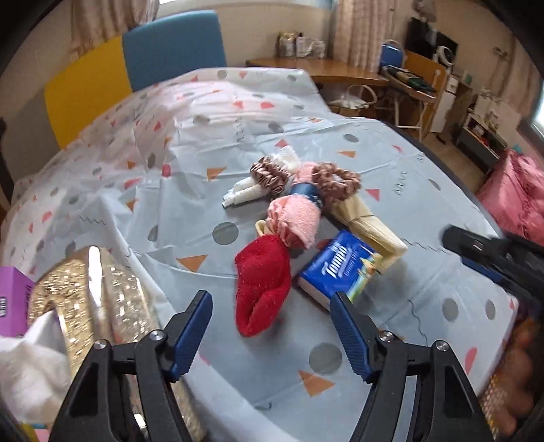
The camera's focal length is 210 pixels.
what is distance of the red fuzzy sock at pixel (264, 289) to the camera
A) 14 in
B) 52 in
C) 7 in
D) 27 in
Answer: C
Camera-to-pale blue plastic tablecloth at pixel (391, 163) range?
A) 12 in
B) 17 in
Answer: A
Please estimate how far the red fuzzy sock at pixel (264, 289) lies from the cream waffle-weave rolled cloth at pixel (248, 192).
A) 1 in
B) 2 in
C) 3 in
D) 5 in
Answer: D
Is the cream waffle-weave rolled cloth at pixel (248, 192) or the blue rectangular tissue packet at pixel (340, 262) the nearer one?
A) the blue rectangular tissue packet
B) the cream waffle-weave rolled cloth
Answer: A
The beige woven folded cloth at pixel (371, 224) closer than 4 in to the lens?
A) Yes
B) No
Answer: B
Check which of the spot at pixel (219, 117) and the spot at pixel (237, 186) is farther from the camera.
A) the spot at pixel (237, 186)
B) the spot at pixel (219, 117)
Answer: B
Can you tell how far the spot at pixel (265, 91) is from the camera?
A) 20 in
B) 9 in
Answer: A
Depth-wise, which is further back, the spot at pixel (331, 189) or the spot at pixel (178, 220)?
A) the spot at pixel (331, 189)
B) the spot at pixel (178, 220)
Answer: B
